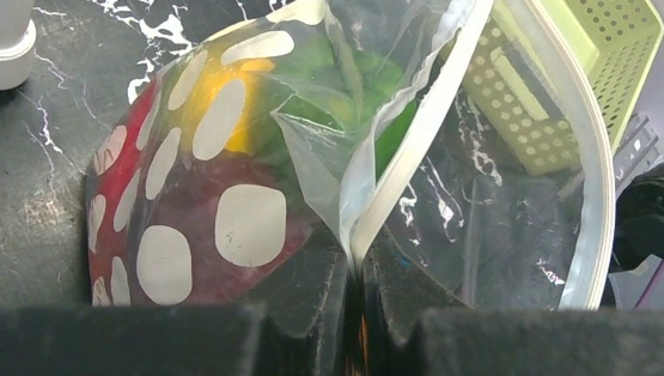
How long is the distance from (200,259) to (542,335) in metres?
0.15

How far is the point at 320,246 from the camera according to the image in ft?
0.36

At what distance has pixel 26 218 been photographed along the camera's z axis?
281 millimetres

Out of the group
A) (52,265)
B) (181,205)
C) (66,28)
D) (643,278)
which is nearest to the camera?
(181,205)

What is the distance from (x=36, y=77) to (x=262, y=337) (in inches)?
12.41

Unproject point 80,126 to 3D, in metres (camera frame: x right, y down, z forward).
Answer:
(-0.145, -0.036, 0.305)

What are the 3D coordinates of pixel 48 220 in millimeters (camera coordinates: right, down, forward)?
(-151, 17, 286)

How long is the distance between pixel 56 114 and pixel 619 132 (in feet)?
1.50

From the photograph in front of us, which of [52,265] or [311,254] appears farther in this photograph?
[52,265]

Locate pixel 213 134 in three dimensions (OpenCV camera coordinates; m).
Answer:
(-0.041, -0.019, 0.182)

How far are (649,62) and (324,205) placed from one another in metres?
0.55

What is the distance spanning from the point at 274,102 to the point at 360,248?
0.243 ft

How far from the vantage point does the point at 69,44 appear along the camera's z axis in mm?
312

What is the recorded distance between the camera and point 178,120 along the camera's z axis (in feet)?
0.67

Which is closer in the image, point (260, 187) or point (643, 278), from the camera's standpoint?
point (260, 187)

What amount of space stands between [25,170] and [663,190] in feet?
1.44

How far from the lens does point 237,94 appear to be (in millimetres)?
181

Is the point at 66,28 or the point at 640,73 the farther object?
the point at 640,73

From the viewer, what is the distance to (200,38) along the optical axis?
0.36 meters

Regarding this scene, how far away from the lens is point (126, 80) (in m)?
0.33

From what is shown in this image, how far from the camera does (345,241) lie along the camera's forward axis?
0.368 ft

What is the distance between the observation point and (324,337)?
6.7cm

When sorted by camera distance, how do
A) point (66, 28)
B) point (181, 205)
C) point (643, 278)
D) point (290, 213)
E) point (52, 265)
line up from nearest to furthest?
point (290, 213) → point (181, 205) → point (52, 265) → point (66, 28) → point (643, 278)
